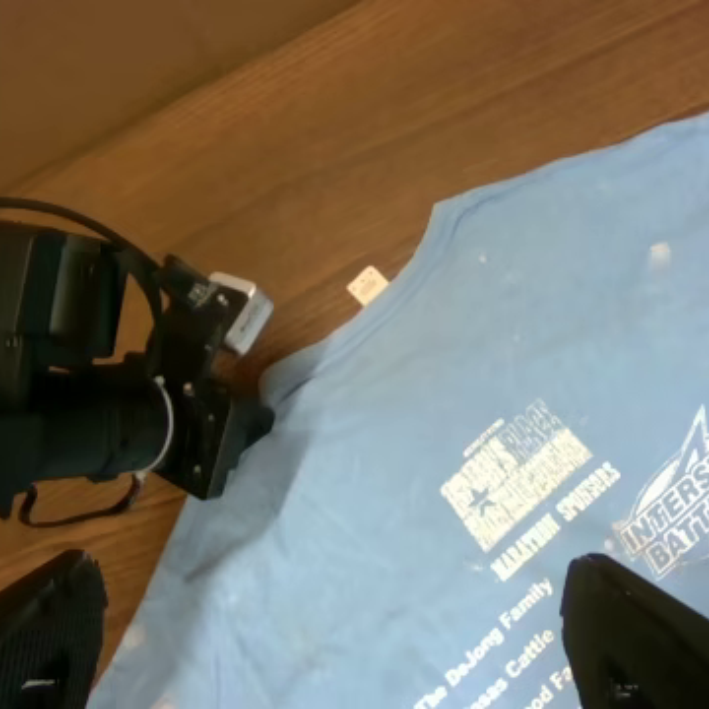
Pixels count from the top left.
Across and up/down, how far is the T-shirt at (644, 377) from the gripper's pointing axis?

Move the gripper 19.9 cm right and 11.3 cm down.

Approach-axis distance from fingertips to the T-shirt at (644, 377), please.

That'd be 29.4 cm.

